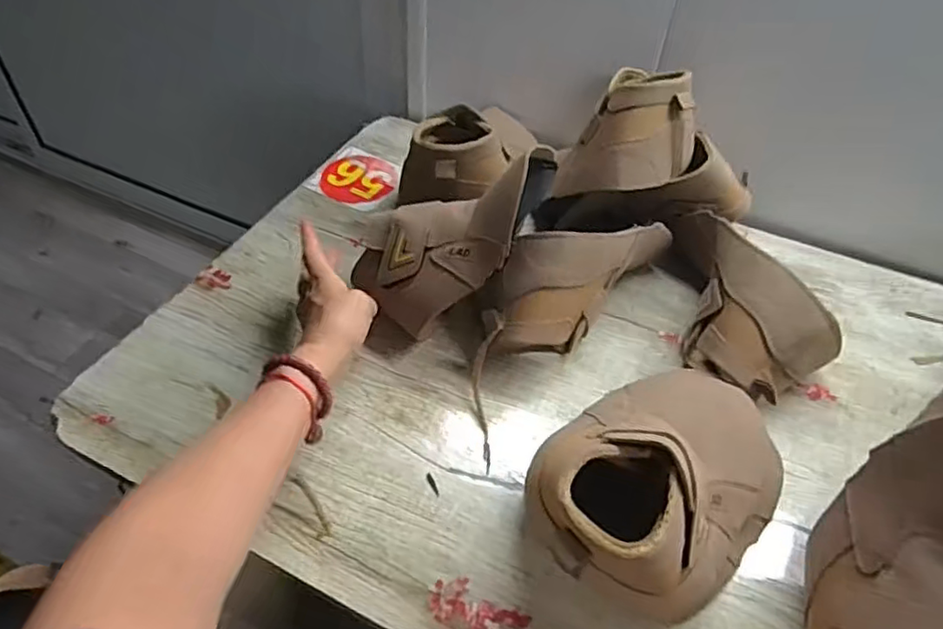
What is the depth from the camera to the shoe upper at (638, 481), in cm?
46.3
